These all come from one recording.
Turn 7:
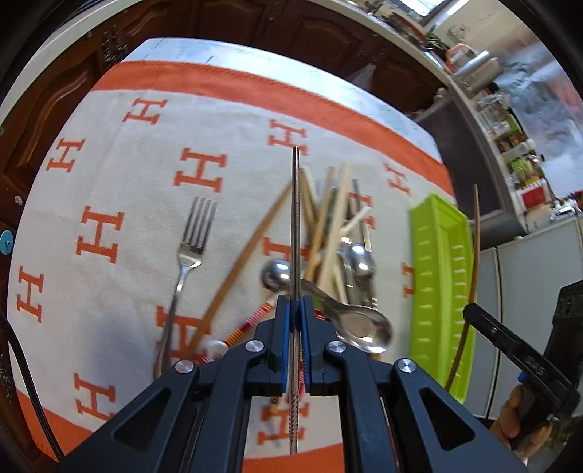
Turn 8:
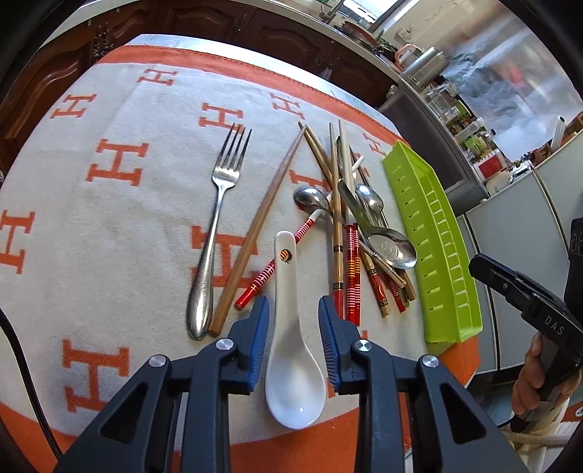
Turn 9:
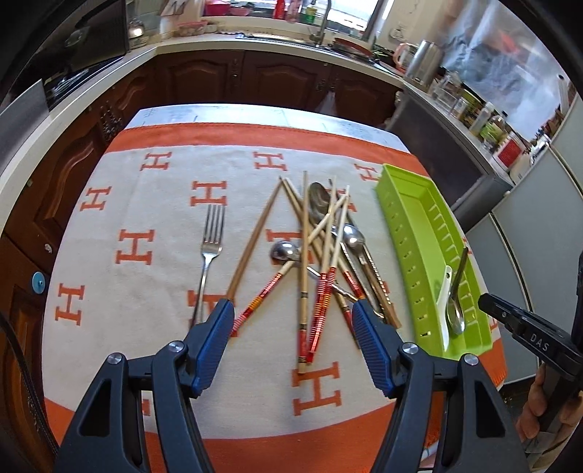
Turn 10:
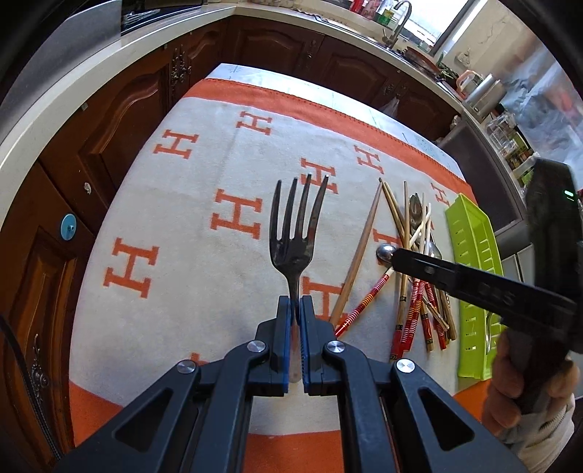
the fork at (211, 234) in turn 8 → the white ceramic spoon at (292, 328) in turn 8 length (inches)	3
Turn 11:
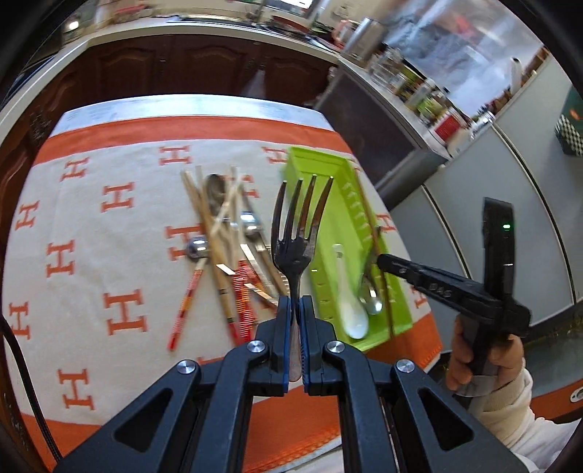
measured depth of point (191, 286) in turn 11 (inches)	9
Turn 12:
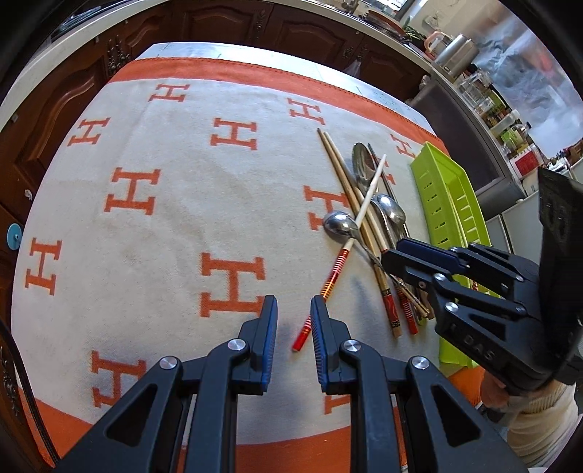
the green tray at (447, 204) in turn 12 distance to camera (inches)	9
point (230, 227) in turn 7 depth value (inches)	7
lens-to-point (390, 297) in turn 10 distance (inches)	9
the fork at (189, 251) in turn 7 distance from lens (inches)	6
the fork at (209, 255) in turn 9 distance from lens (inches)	9
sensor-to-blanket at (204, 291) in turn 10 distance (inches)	7
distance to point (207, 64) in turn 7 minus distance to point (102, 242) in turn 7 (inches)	3
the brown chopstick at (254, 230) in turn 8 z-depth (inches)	6
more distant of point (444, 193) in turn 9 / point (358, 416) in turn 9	point (444, 193) in turn 9
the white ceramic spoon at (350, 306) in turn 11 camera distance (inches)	11
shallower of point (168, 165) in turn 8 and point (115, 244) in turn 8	point (115, 244) in turn 8
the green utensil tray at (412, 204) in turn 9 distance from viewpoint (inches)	14
